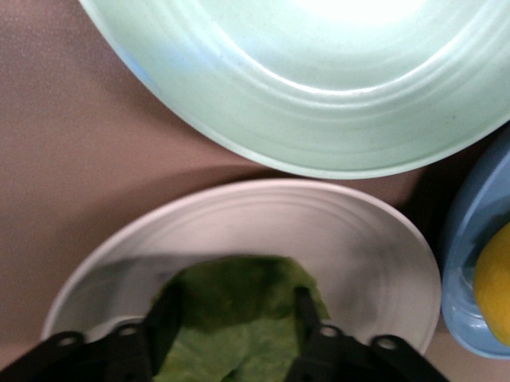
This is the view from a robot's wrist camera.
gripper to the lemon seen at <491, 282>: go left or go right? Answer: Right.
